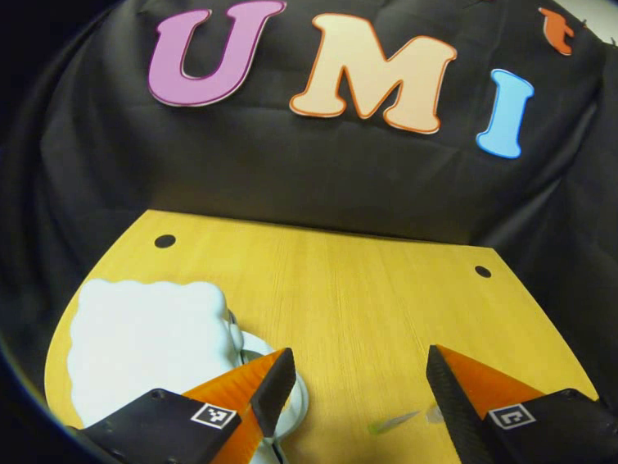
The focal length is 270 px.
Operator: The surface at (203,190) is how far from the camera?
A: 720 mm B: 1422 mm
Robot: A: 720 mm
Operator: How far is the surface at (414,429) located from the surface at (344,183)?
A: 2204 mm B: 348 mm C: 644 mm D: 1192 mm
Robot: C: 644 mm
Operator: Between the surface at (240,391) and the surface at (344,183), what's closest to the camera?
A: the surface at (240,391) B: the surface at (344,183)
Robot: A: the surface at (240,391)
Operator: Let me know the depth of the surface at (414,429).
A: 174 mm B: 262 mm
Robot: B: 262 mm
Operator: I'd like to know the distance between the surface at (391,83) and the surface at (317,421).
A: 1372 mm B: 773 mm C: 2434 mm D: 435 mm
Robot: B: 773 mm
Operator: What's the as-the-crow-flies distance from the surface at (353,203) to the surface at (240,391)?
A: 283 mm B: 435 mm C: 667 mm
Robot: C: 667 mm
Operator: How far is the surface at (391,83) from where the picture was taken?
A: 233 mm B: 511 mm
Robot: B: 511 mm
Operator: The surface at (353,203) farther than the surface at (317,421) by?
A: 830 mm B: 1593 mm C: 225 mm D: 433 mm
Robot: D: 433 mm
